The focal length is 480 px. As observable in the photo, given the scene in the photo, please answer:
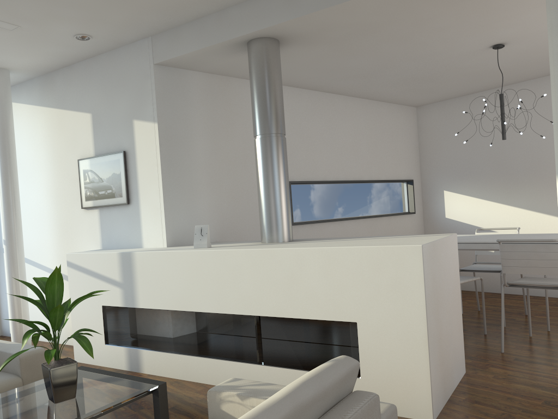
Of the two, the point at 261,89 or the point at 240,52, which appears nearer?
the point at 261,89

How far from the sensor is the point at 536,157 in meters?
4.89

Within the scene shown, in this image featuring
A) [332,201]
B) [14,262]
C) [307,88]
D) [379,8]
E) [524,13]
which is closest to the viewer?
[379,8]

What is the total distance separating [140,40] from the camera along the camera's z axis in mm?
3618

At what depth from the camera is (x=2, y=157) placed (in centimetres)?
402

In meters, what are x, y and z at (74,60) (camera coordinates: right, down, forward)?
(-1.68, -1.32, 3.96)

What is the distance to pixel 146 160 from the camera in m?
3.65

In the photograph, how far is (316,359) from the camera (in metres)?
2.62

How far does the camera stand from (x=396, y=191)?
5701 mm

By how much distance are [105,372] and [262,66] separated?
6.82 ft

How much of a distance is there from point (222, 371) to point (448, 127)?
4015 millimetres

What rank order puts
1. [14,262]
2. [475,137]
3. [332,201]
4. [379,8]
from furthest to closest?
[475,137] > [332,201] > [14,262] > [379,8]

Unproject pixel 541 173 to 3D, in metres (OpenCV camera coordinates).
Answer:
(2.64, -0.49, 4.86)

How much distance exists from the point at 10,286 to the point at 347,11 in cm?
342

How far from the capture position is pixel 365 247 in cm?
242

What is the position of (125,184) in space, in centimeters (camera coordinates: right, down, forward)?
(-119, -30, 376)

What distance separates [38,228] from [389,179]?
3.65 m

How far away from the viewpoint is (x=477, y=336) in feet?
12.0

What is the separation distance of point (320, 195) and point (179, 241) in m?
1.71

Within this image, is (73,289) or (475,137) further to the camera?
(475,137)

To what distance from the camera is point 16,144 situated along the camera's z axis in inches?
180

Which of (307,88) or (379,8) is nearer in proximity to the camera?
(379,8)

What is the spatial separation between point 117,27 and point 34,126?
1.59 meters
